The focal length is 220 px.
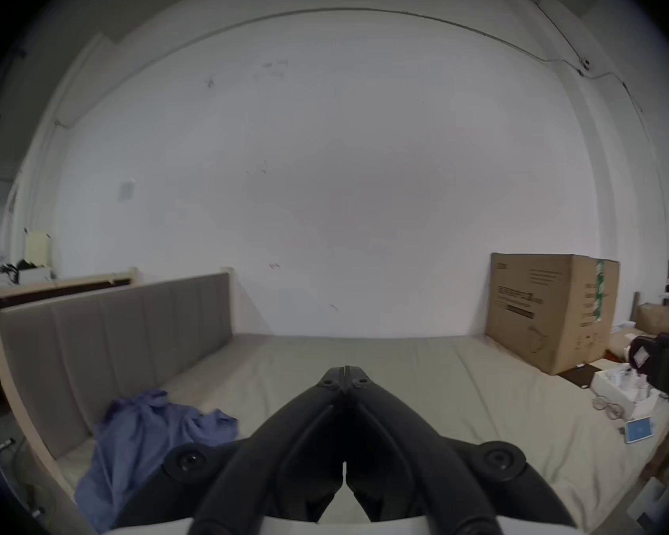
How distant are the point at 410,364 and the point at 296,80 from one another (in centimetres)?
177.6

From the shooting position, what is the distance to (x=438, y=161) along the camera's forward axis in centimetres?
111.7

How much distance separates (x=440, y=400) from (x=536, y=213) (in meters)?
1.388

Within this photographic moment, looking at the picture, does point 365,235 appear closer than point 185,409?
No

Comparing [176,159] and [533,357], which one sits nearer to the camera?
[533,357]

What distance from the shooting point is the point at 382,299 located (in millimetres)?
1178

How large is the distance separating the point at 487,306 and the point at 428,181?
2.696 ft

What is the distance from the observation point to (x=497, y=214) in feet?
3.620

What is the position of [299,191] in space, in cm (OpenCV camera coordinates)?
(-19.0, -41.6, 118.1)

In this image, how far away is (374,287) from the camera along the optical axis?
3.865 ft

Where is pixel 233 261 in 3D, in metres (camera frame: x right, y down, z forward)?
(-0.587, -0.040, 1.221)

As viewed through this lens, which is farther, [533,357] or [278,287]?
[278,287]

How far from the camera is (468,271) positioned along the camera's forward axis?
1139 millimetres

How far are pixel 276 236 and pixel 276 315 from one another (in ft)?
1.432

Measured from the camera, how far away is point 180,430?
382mm

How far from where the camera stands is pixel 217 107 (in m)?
1.197

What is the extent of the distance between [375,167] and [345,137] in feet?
0.828

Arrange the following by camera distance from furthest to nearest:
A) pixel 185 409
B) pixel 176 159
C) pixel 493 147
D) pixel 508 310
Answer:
1. pixel 176 159
2. pixel 493 147
3. pixel 508 310
4. pixel 185 409

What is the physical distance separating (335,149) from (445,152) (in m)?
0.644

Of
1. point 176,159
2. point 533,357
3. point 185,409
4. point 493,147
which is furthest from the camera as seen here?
point 176,159

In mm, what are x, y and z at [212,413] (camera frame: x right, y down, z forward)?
(-347, 404, 481)

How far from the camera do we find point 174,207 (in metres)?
1.238

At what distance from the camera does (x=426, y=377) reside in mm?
718
